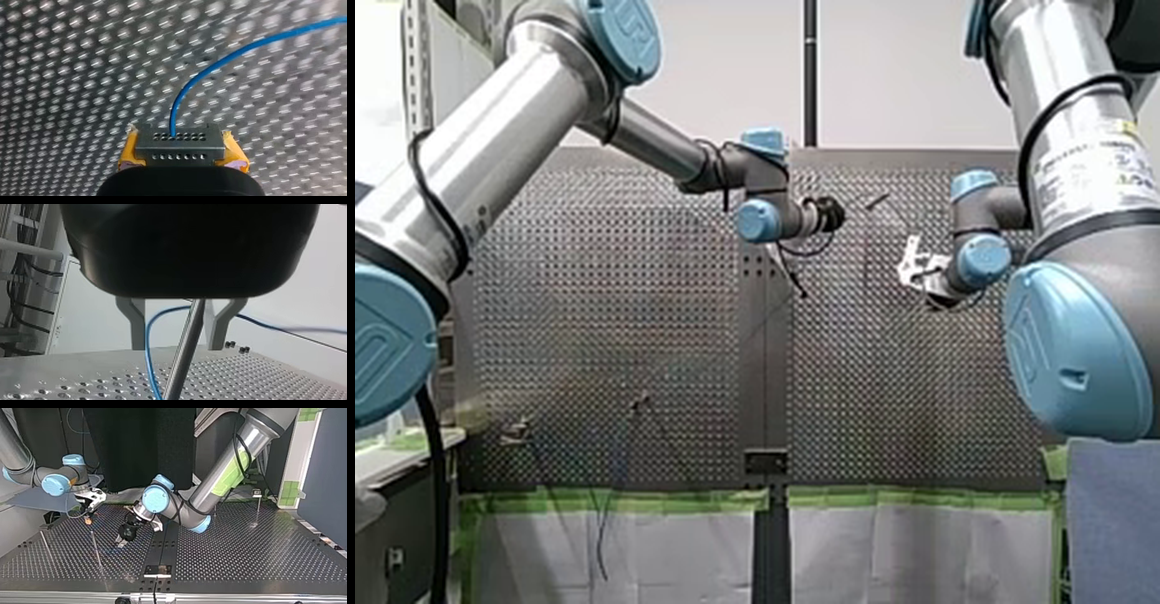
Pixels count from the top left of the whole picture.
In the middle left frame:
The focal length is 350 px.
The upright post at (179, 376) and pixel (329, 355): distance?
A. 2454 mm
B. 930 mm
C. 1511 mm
B
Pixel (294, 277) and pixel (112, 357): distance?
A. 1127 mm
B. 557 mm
A
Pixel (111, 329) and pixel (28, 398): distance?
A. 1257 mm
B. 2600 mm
A
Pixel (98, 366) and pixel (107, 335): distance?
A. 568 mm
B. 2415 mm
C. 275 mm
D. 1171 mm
D
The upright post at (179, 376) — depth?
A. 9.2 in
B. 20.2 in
A
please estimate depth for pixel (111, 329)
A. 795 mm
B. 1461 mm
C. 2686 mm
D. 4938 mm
B
